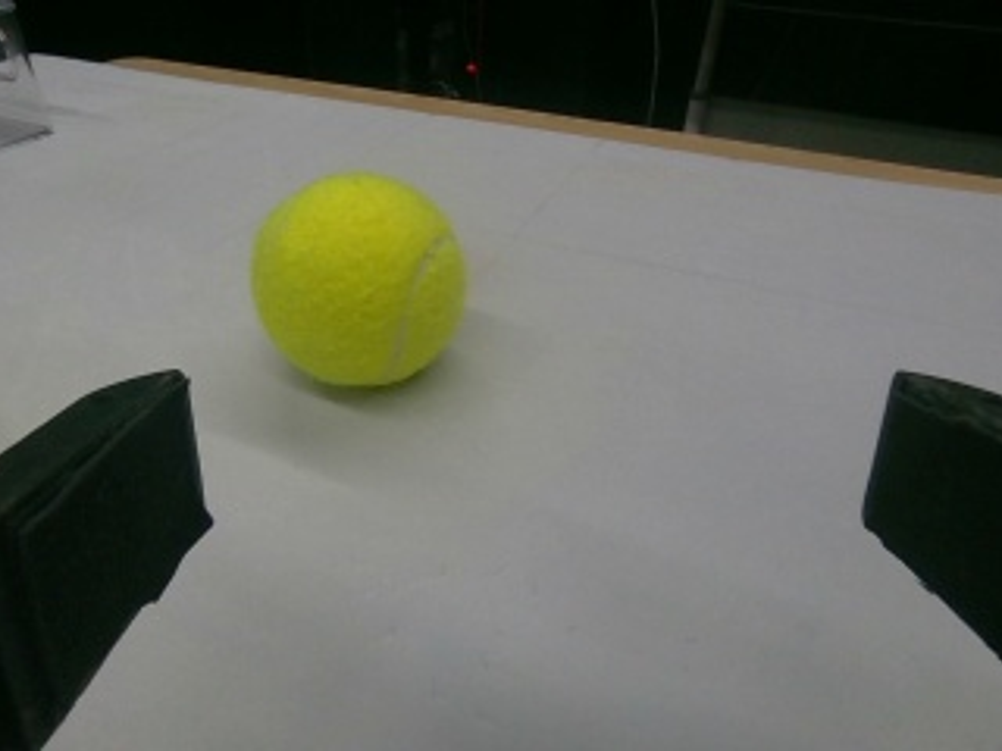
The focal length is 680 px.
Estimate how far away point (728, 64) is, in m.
1.392
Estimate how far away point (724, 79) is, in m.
1.409
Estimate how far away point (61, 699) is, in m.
0.062
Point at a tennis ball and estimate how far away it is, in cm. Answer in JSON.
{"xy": [358, 270], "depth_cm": 18.6}
